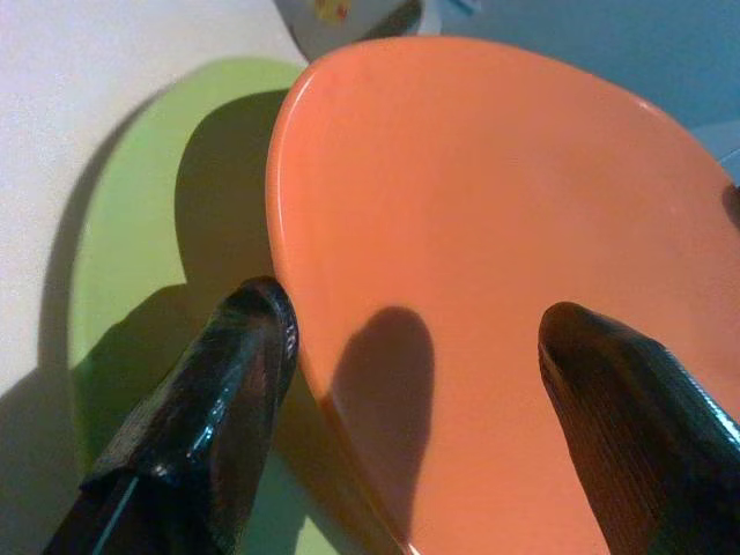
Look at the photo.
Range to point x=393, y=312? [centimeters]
11

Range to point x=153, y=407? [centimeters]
6

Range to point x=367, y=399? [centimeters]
10

